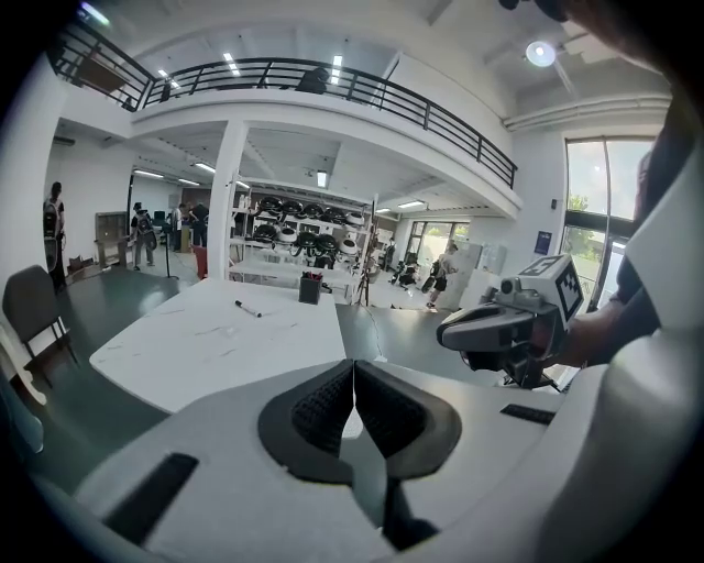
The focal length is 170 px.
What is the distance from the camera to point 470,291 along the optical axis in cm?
346.6

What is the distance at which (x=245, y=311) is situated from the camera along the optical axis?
0.56 meters

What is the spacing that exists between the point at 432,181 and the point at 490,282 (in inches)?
98.94

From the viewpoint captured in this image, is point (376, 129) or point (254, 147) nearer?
point (376, 129)

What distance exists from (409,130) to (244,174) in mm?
4922

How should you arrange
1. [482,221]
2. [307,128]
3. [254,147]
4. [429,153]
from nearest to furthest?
[307,128] < [429,153] < [254,147] < [482,221]

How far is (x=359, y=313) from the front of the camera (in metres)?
2.52

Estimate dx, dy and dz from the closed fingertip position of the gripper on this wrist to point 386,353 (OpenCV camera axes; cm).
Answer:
(36.7, 75.0, 157.3)

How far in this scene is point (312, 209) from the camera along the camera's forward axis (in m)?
2.21

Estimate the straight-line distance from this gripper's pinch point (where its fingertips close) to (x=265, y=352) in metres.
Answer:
0.41

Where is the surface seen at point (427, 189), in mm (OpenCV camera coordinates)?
(1764, -2093, 3425)

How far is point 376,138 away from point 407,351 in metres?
2.74

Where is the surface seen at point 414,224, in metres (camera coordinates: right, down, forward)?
(2.137, -1.863, 5.365)

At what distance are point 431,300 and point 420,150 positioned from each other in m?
3.38

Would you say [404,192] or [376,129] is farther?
[404,192]

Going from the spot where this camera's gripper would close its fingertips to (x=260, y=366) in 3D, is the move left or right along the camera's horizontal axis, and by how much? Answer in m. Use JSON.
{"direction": "left", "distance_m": 0.233}

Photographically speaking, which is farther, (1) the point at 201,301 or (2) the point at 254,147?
(2) the point at 254,147

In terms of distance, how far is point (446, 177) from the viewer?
2253 mm

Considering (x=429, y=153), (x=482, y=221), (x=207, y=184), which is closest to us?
(x=429, y=153)

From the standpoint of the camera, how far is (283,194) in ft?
8.77

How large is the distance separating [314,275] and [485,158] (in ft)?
13.44

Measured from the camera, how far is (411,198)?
14.222 ft

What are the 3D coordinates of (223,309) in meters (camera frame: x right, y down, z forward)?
(-0.481, 0.115, 0.532)

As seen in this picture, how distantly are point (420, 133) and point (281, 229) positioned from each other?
2.48 metres

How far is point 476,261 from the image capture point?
3.45m

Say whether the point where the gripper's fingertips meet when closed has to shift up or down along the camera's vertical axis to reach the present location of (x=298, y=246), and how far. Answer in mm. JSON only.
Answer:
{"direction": "up", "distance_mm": 506}

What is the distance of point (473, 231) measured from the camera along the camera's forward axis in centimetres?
392.8
